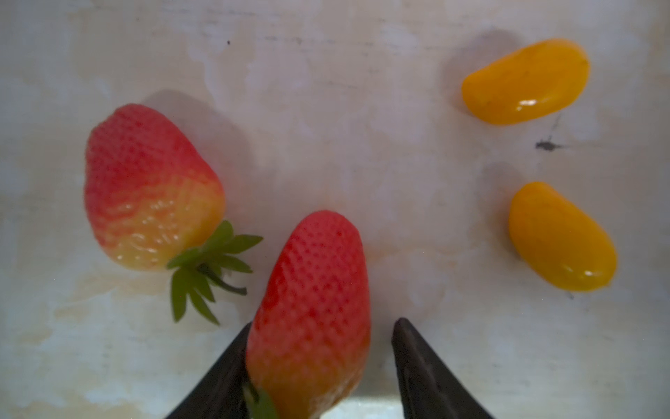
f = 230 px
> What is the true 3D distance from the marbled tabletop located at column 362, row 109 to point column 92, row 23 (millimeters)? Format: JSON
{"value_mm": 119}
> Point column 92, row 23 and point column 479, row 406: which one is nearer to the camera? Format: JSON
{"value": "point column 479, row 406"}
> Estimate the distance between the camera and the marbled tabletop located at column 362, row 109. In millimeters, please. Format: JSON
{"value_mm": 98}
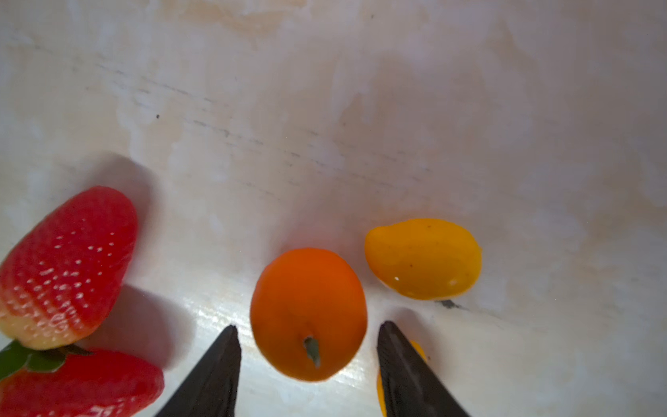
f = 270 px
> What is the true 3D distance from the beige marbled counter located at column 310, row 82 to the small round orange tangerine located at column 308, row 301 (millimeters)? Format: JSON
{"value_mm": 77}
> Estimate the distance between the camera and the beige marbled counter located at column 310, row 82. In millimeters, please. Format: JSON
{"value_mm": 104}
